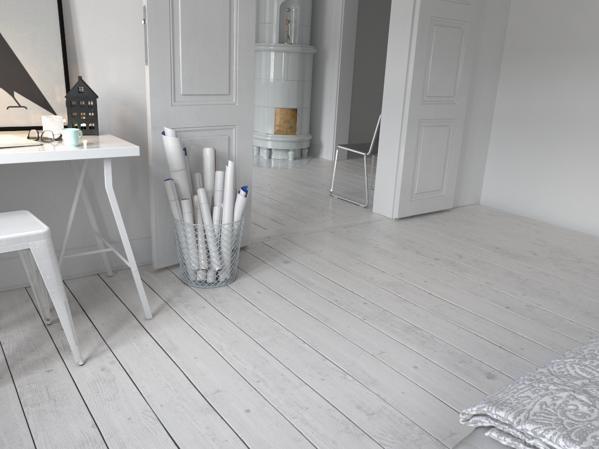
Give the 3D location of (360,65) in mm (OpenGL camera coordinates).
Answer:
(870, 2242, -7380)

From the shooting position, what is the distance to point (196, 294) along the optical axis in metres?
2.57

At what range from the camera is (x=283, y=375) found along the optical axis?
1937mm

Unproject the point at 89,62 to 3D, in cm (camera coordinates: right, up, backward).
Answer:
(-100, 77, -248)

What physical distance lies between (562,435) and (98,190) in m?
2.41

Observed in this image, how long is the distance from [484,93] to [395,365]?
3.05 meters

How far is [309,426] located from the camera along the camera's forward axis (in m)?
1.67

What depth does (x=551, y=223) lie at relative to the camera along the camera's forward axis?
4.19 metres

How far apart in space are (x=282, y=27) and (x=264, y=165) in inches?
63.8

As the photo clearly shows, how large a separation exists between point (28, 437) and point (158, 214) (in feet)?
4.45

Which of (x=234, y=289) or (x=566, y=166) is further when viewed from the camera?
(x=566, y=166)

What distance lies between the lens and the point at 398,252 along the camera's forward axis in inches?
131

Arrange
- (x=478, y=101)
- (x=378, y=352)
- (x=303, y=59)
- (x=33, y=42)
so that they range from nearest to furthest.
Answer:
(x=378, y=352) < (x=33, y=42) < (x=478, y=101) < (x=303, y=59)

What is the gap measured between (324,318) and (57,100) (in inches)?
62.3

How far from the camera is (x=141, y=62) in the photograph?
2.62m

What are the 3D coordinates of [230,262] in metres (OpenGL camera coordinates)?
(-0.36, -0.21, -2.72)

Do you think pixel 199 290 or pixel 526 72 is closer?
pixel 199 290

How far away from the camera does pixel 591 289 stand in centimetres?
288

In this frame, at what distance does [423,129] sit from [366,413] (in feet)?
8.66

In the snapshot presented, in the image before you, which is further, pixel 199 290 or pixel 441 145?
pixel 441 145

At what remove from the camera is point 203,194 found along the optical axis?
2.68m

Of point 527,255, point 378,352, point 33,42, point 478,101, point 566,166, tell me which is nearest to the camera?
point 378,352

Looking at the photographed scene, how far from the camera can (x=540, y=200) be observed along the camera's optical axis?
4240 mm
